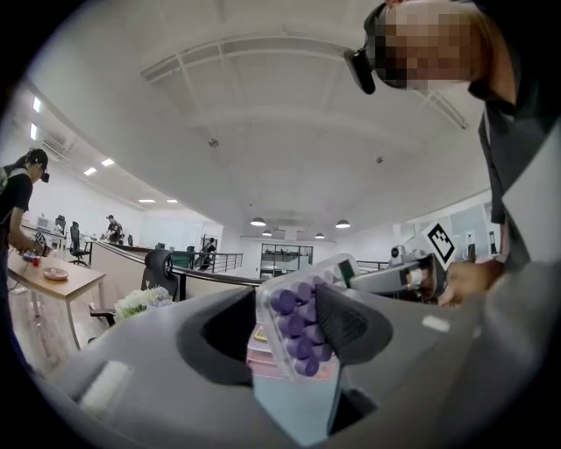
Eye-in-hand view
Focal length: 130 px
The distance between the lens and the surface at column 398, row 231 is 3.74 meters.
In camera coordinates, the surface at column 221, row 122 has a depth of 2.15 meters.
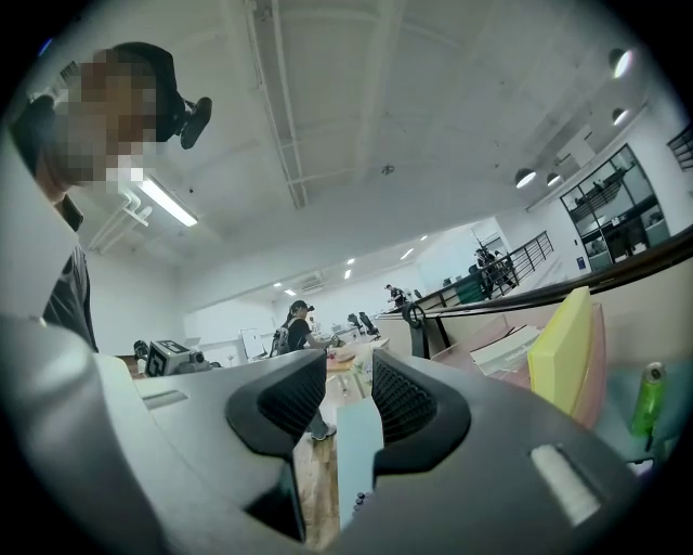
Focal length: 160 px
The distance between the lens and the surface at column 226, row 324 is 3.67 meters.
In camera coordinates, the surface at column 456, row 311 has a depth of 0.88 meters.
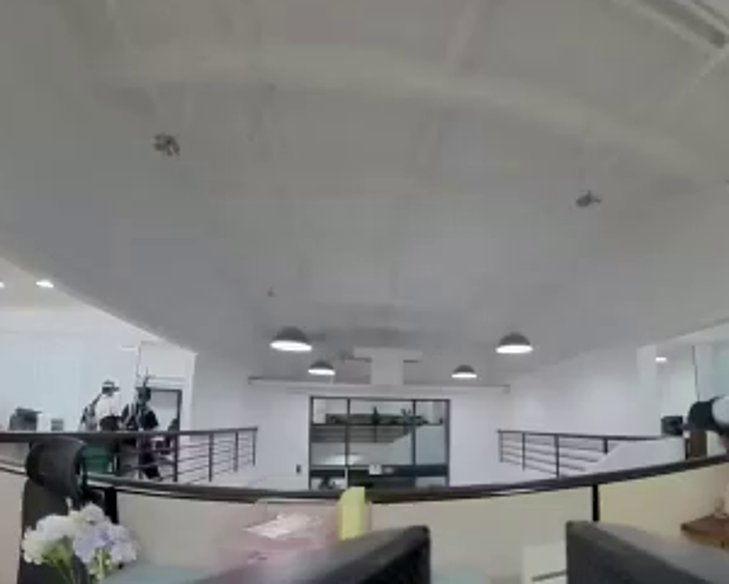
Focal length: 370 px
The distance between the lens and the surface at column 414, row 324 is 7.23 meters.
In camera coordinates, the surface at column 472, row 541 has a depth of 1.09 meters.
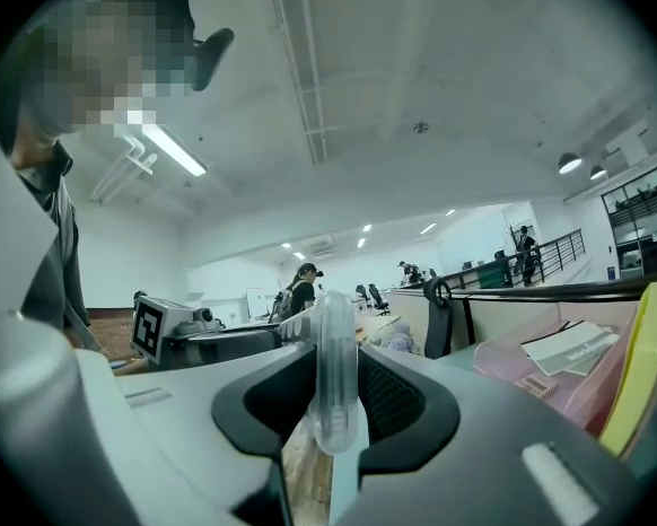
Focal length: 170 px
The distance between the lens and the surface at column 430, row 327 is 1.01 meters.
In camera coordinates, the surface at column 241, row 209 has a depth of 2.83 meters.
